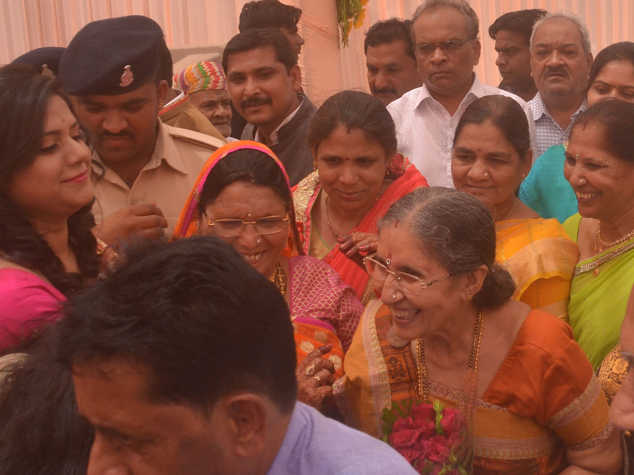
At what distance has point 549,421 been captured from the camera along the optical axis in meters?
2.18

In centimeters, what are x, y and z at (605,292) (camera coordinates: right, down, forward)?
(114, 22, 277)

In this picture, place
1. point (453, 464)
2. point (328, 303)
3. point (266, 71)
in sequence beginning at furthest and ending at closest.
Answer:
1. point (266, 71)
2. point (328, 303)
3. point (453, 464)

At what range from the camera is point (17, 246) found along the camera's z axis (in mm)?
2106

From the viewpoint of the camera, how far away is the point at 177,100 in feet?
13.8

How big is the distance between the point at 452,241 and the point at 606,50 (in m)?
2.19

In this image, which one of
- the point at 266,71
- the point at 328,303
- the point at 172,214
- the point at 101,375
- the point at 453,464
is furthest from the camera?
the point at 266,71

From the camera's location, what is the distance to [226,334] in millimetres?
1176

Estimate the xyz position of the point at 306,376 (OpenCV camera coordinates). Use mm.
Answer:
(-32, 429, 2164)

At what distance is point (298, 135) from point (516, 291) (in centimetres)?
183

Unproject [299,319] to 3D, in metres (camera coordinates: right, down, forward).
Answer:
(-0.06, 0.30, 2.57)

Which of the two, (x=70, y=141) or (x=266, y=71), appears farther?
(x=266, y=71)

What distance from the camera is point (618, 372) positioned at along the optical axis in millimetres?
2388

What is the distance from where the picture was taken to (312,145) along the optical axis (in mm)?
3268

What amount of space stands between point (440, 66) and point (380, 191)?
1.28m

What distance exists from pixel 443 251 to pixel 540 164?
1.67m

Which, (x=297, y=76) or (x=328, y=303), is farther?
(x=297, y=76)

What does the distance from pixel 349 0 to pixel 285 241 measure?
535cm

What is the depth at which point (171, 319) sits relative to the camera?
1.15m

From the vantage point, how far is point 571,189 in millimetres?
3568

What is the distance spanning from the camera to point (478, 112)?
316 centimetres

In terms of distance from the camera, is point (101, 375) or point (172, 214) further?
point (172, 214)

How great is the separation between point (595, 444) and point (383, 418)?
26.2 inches
